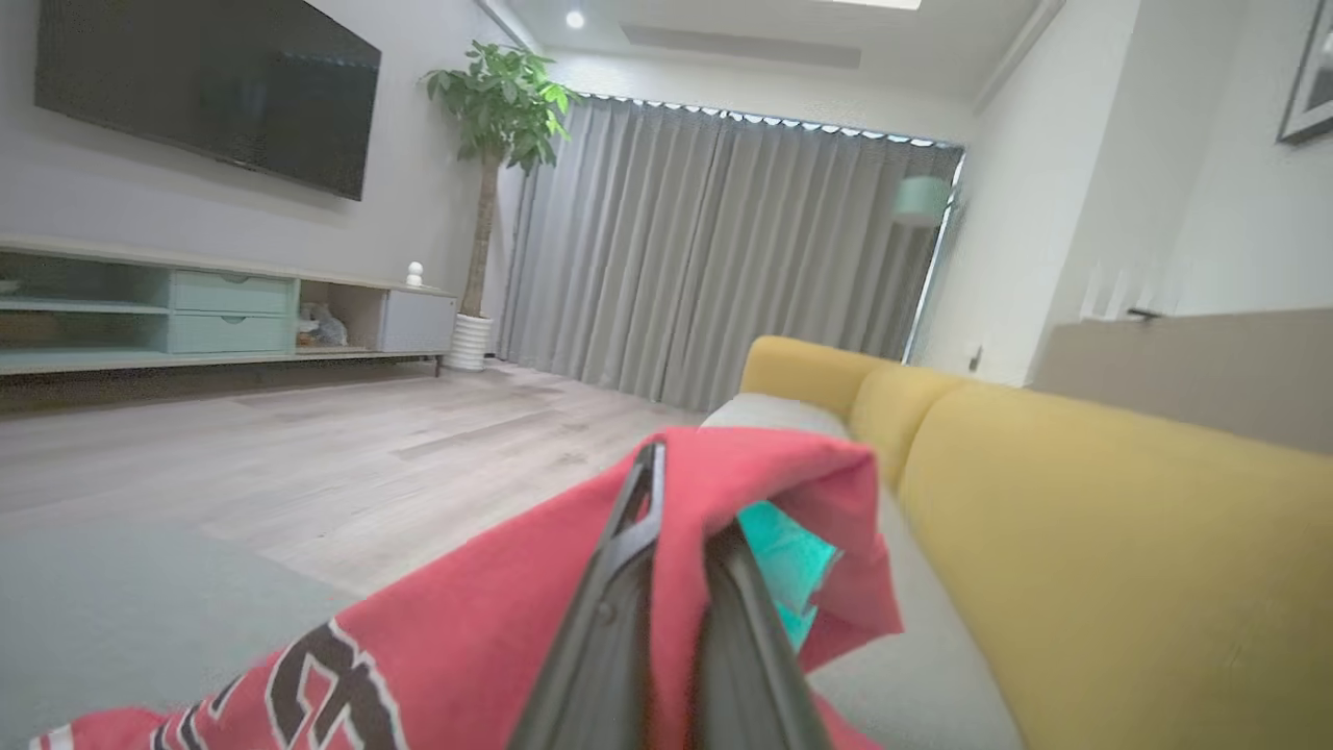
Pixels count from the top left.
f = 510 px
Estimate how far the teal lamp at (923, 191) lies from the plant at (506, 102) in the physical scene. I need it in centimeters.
My estimate is 236.6 cm.
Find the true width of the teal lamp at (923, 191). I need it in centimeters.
It measures about 25.9 cm.
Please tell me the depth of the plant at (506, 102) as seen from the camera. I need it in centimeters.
About 288.2 cm from the camera.
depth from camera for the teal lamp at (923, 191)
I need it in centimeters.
About 273.8 cm.
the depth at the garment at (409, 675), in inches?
About 4.7 in from the camera.
